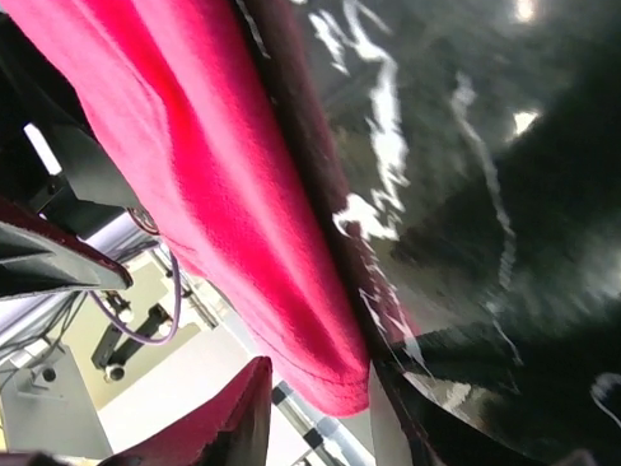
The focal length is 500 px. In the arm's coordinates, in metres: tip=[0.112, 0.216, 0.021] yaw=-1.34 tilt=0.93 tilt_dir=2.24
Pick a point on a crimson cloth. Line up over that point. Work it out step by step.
Crimson cloth: pixel (213, 189)
Going straight down, the gripper lands at: (318, 367)
Error right in the picture ≈ -0.044 m
Error up in the picture ≈ 0.041 m
Picture right, in the arm's axes = (cos(yaw), sin(yaw)) = (cos(-1.34), sin(-1.34)) = (0.229, -0.973)
Picture up, in the arm's axes = (-sin(yaw), cos(yaw)) = (0.973, 0.229)
Move = error right × picture right + error up × picture up = -0.044 × (0.229, -0.973) + 0.041 × (0.973, 0.229) = (0.030, 0.052) m
New position = tip + move = (0.112, 0.216) + (0.030, 0.052) = (0.142, 0.268) m
Distance to move = √(0.030² + 0.052²) = 0.060 m
Lined up before the move (within 0.02 m)? 0.060 ≥ 0.02, so no
